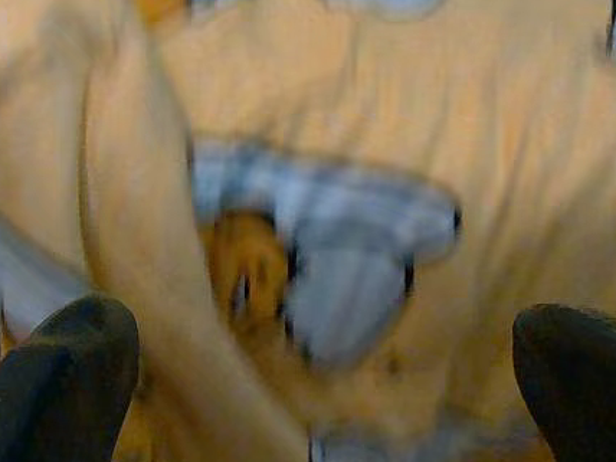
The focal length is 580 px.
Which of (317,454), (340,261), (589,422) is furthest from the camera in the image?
(317,454)

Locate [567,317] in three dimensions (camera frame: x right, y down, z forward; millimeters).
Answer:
(40, 13, 91)

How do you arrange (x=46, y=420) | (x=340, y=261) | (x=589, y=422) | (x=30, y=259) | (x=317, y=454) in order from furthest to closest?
(x=317, y=454)
(x=340, y=261)
(x=30, y=259)
(x=589, y=422)
(x=46, y=420)

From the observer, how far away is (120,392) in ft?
0.300

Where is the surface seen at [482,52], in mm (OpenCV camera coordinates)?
(129, -131, 446)

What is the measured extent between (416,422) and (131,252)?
0.245 m

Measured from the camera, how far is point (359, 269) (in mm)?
373

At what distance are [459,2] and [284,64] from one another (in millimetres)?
190

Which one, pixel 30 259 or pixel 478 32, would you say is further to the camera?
pixel 478 32

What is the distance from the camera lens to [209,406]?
0.354 meters

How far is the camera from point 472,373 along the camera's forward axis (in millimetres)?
425

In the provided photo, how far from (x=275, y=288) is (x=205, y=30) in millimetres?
203

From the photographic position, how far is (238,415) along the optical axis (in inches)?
14.59

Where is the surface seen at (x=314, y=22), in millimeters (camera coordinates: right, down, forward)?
(4, -161, 463)

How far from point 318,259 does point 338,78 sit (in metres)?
0.127

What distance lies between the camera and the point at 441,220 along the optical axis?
37.1 cm

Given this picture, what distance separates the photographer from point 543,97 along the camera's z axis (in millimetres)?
417

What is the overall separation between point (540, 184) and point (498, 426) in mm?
200

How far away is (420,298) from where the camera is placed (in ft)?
1.256

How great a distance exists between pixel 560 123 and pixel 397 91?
0.111 meters

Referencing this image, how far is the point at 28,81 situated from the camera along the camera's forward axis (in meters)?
0.319

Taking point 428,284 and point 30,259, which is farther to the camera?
point 428,284

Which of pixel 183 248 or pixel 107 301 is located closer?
pixel 107 301
